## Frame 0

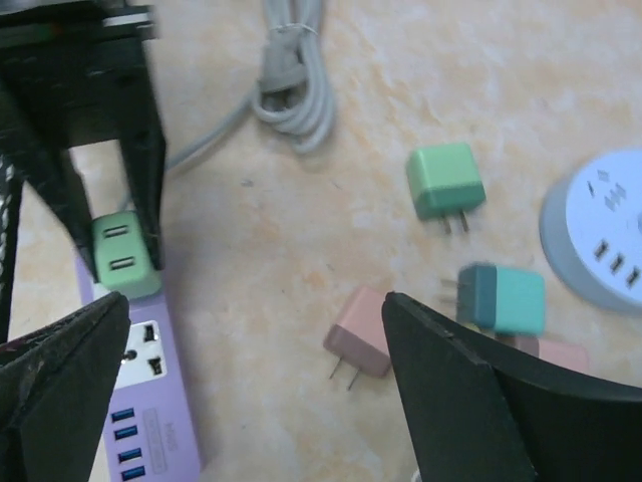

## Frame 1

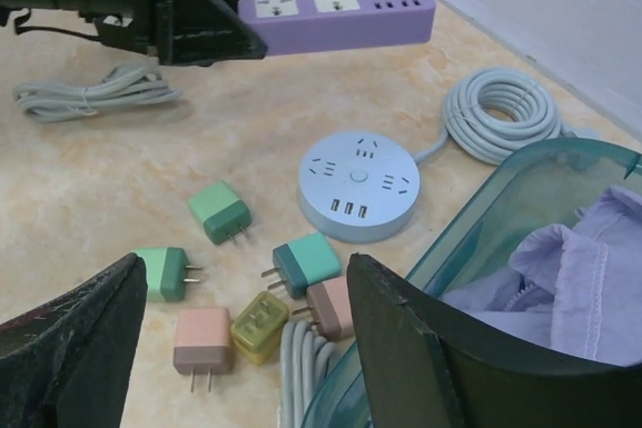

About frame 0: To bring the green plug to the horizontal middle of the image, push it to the right.
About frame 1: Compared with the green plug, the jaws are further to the right in the image.
